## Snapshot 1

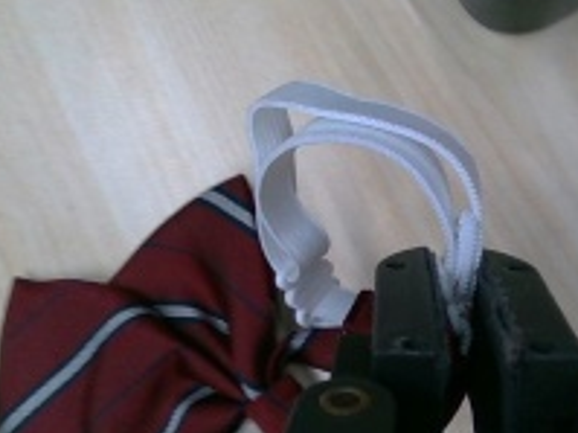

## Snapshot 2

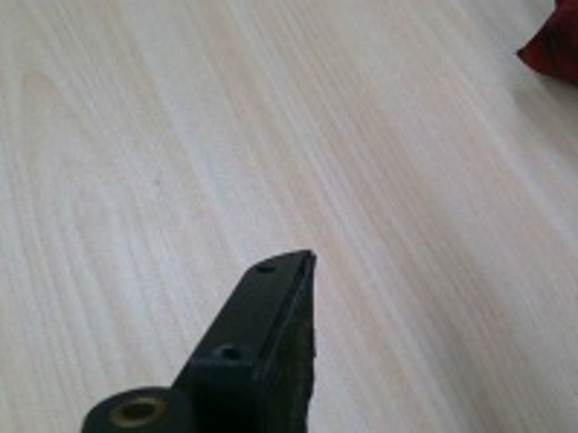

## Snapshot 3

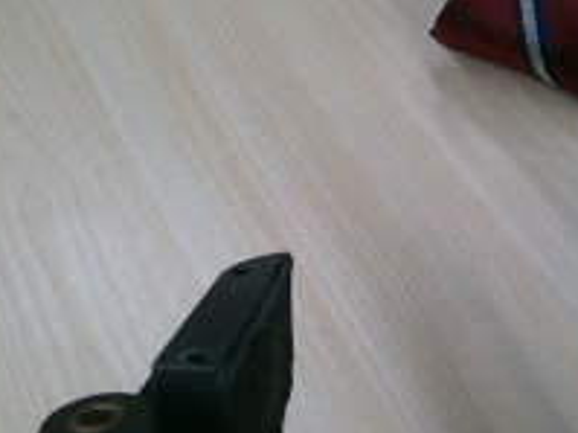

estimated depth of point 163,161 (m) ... 0.208
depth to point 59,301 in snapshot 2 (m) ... 0.199
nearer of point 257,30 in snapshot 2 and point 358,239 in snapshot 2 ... point 358,239 in snapshot 2
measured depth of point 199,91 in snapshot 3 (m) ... 0.213
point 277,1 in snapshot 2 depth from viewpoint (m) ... 0.209
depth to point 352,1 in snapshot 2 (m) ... 0.201
